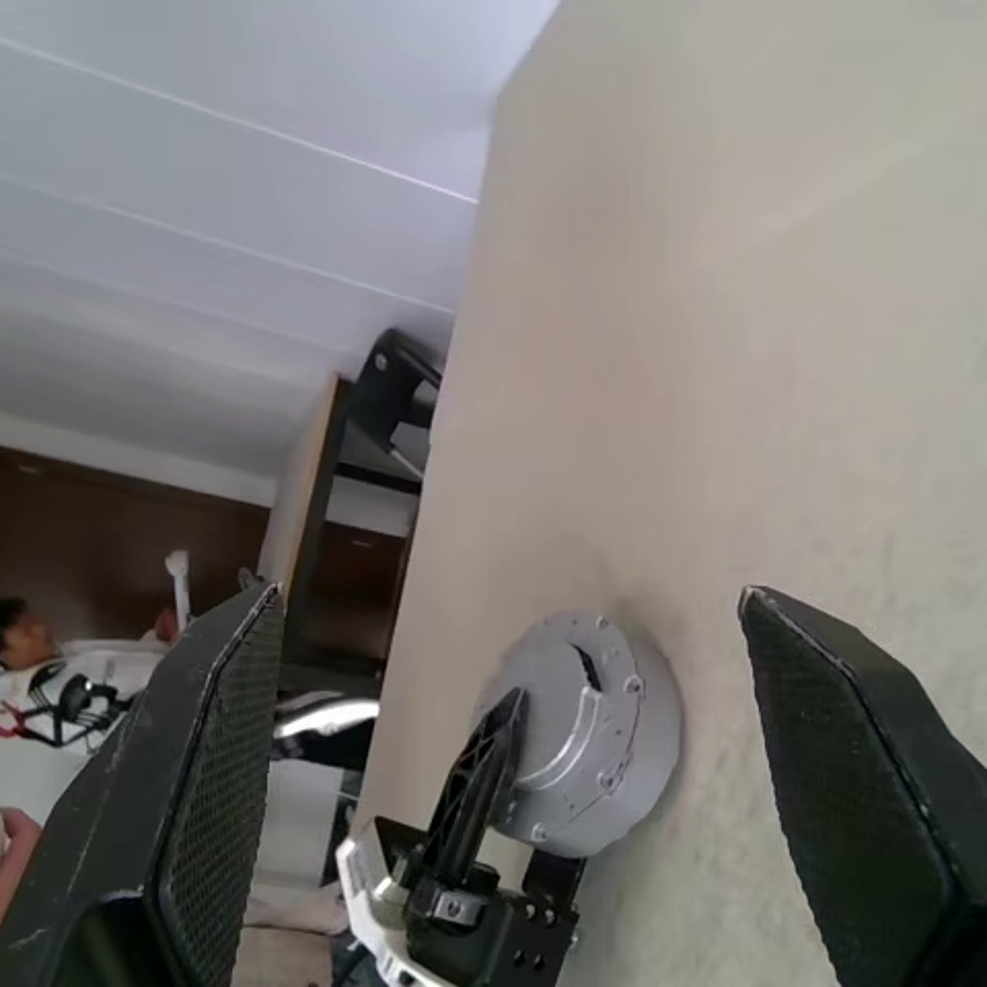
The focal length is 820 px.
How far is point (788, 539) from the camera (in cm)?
27.1
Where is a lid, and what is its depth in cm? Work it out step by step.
Pixel: (597, 710)
Endpoints: (526, 844), (622, 633)
Size in pixels = √((622 − 526)² + (844 − 633)²) = 232 px
Physical size ≈ 8.7 cm
Distance = focal length × physical size / size in pixels = 820 × 8.7 / 232 = 30.7 cm
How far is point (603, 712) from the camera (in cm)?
29.7
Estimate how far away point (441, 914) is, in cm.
28.2
